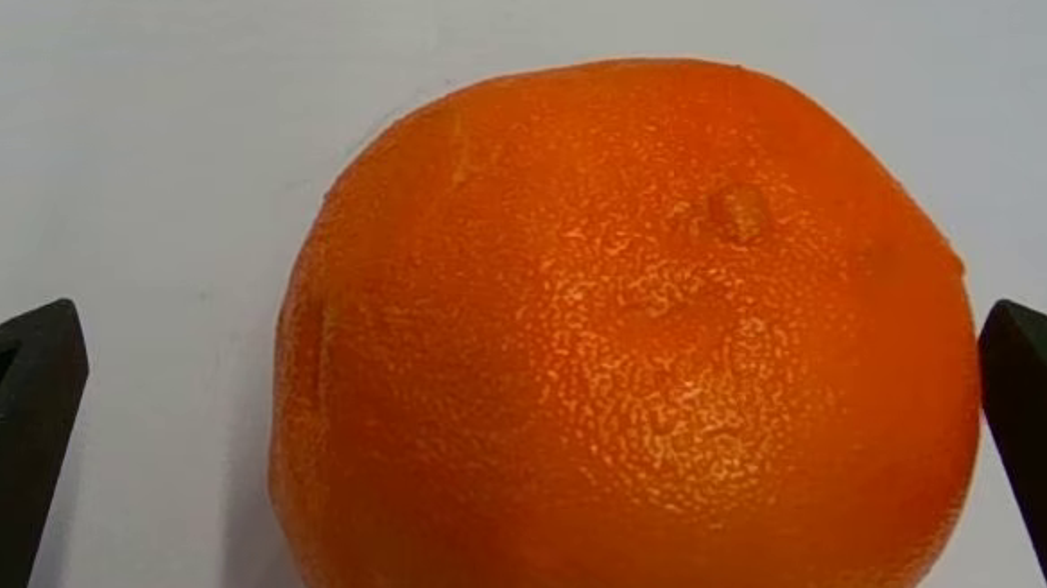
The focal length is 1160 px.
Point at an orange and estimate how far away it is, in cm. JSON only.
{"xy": [626, 386], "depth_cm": 9.9}
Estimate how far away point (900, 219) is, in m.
0.112
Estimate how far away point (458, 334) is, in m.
0.103
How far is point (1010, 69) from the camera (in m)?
0.234
